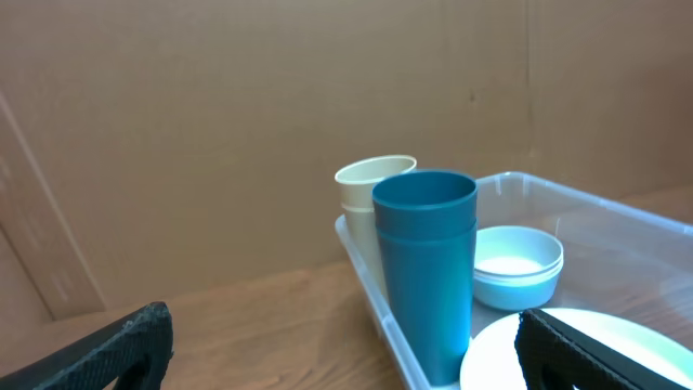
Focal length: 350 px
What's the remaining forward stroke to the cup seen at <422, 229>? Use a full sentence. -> The forward offset of the cup seen at <422, 229> from the gripper's fingertips along the tool axis is 0.162 meters.
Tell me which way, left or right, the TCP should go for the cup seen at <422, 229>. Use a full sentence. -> To grasp the cup seen at <422, 229>, the jaws have to slide right.
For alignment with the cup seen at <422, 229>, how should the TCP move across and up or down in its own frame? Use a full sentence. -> The in-plane displacement from the gripper axis to the cup seen at <422, 229> amounts to 0.058 meters right and 0.070 meters down.
